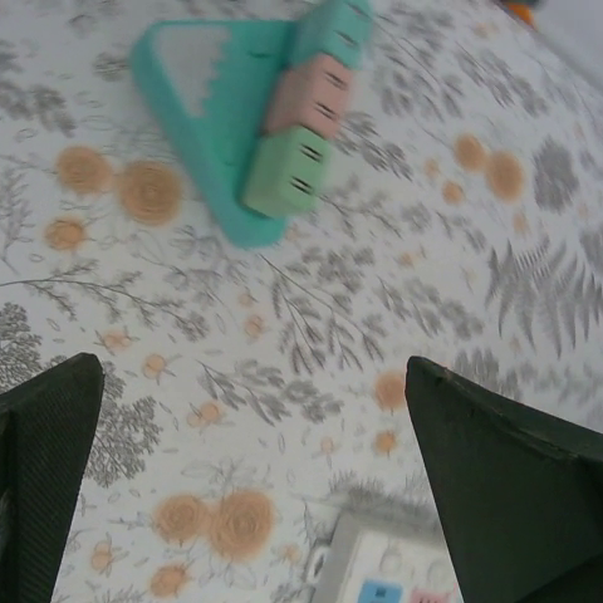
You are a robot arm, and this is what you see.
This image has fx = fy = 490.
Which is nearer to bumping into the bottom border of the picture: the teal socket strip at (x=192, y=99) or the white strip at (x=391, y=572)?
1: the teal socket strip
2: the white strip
2: the white strip
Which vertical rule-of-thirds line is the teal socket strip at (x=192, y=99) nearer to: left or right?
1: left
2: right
1: left
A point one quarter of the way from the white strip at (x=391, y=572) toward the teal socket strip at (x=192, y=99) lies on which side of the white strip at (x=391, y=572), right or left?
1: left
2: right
1: left
